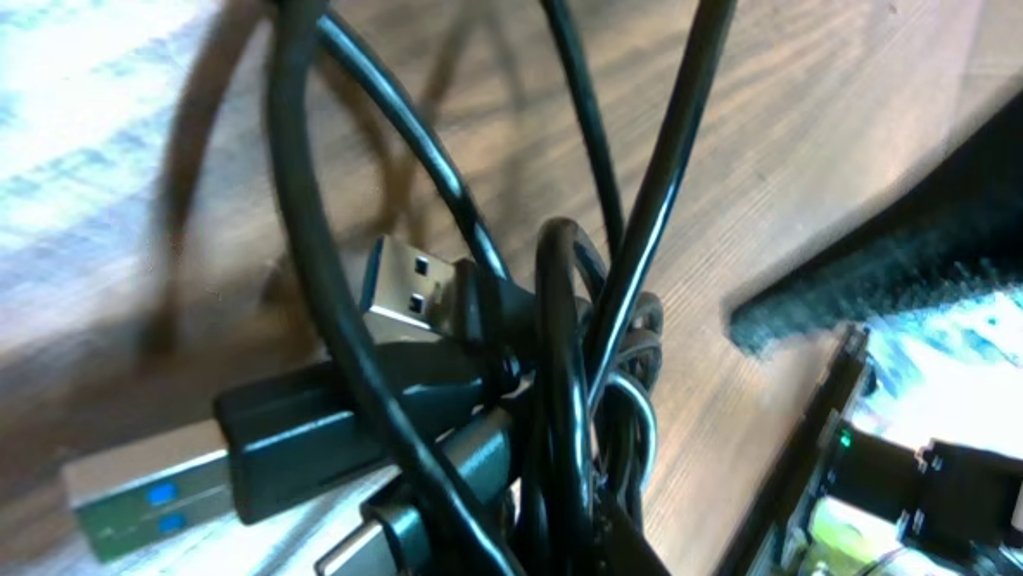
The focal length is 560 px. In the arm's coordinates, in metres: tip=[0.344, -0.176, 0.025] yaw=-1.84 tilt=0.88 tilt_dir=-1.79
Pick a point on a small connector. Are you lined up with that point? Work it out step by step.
Small connector: at (147, 486)
Where the gripper would land if lowered vertically: (408, 423)
Gap right in the picture ≈ -0.048 m
Gap up in the picture ≈ 0.028 m (measured in the arm's xy plane; from this camera angle, the point appears below the landing spot)
Picture right, in the arm's axes = (cos(yaw), sin(yaw)) = (cos(-1.84), sin(-1.84)) = (-0.266, -0.964)
Picture up, in the arm's axes = (-sin(yaw), cos(yaw)) = (0.964, -0.266)
Move = gap right × picture right + gap up × picture up = -0.048 × (-0.266, -0.964) + 0.028 × (0.964, -0.266) = (0.040, 0.039) m
New position = tip + move = (0.344, -0.176) + (0.040, 0.039) = (0.384, -0.137) m
Length of the move = √(0.040² + 0.039²) = 0.056 m
Lined up (within 0.02 m)? 0.056 ≥ 0.02, so no
